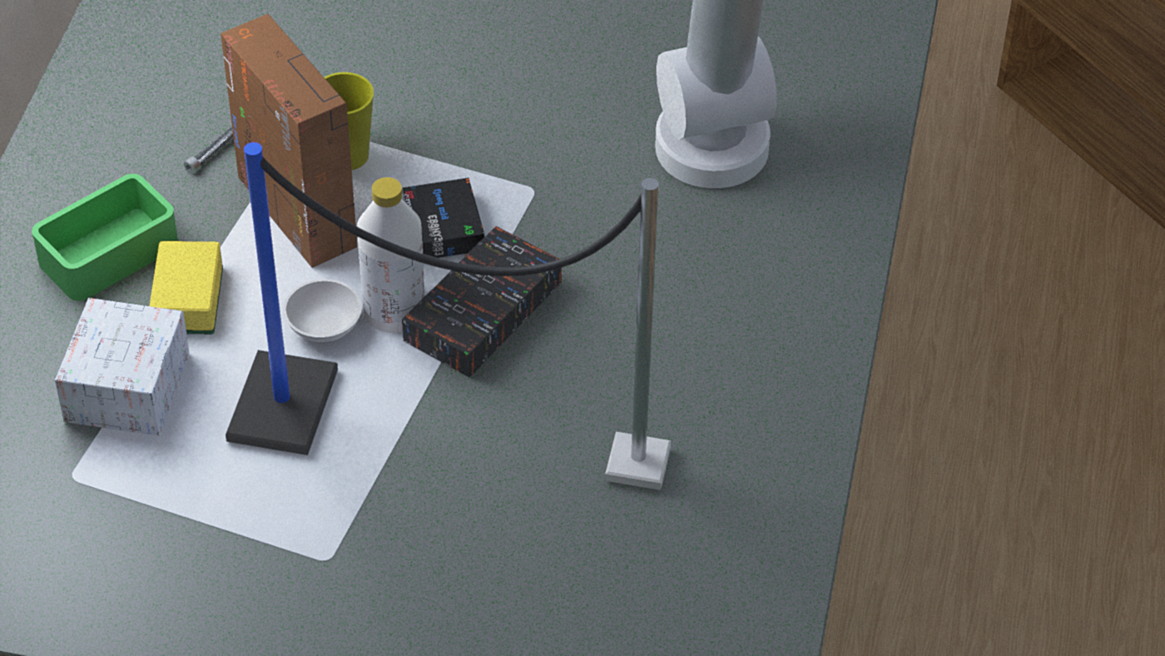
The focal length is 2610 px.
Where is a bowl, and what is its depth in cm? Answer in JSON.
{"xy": [322, 310], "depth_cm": 274.8}
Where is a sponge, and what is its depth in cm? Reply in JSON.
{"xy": [189, 282], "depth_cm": 272.5}
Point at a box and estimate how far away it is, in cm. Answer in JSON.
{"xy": [291, 134], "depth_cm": 266.4}
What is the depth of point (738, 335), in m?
2.738
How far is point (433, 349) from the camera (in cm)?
269.9
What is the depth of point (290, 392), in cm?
265.8
